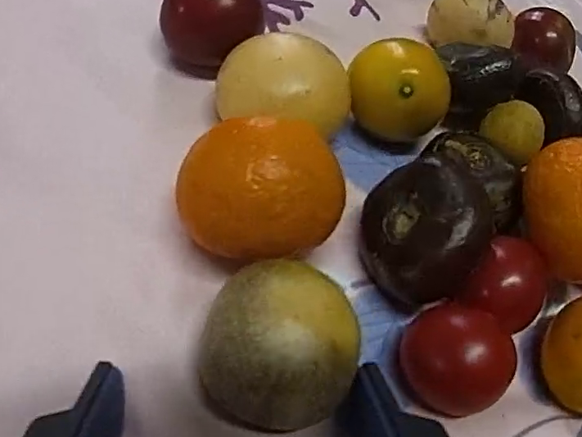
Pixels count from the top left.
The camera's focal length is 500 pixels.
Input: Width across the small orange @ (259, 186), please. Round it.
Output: Maybe 4 centimetres.
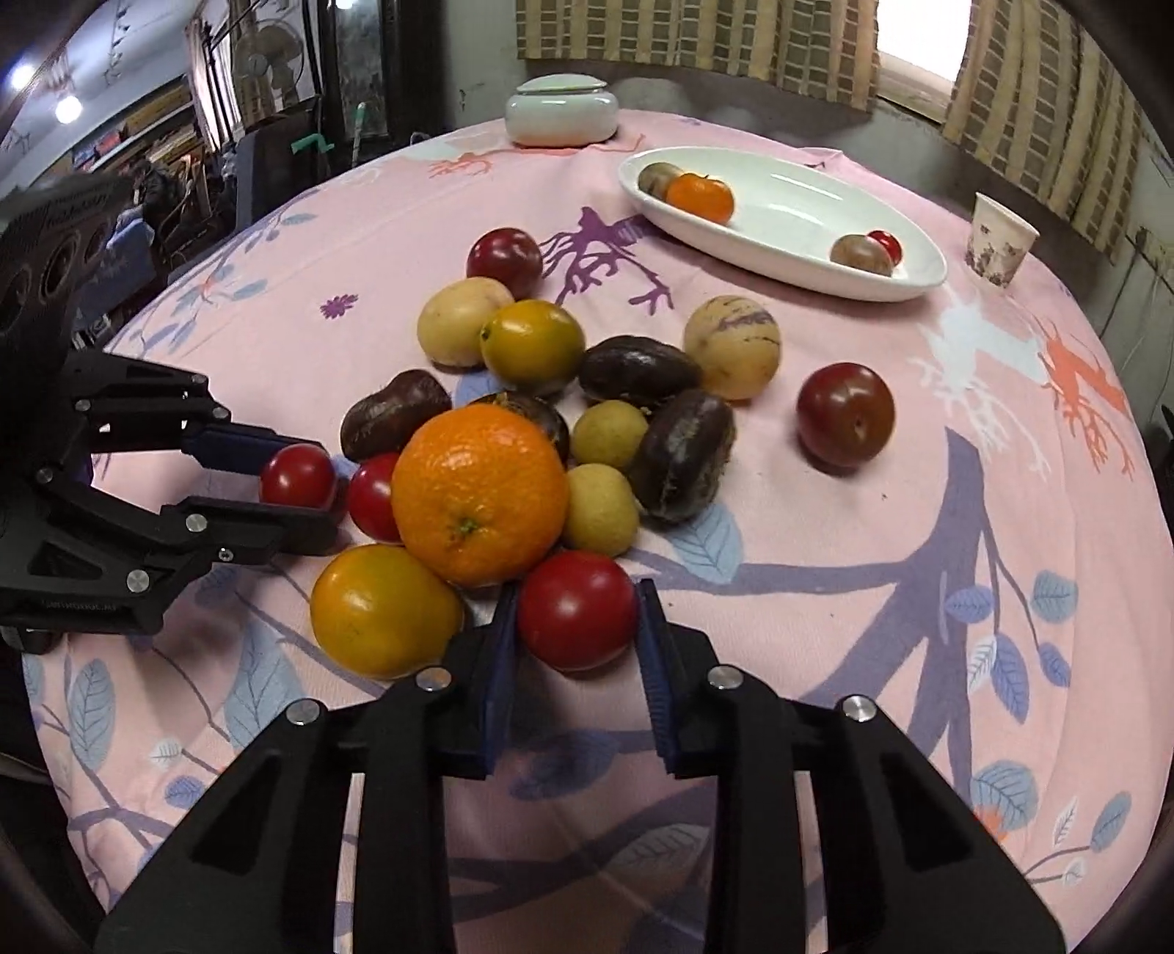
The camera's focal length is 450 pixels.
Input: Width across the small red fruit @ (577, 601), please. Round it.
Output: Maybe 3 centimetres.
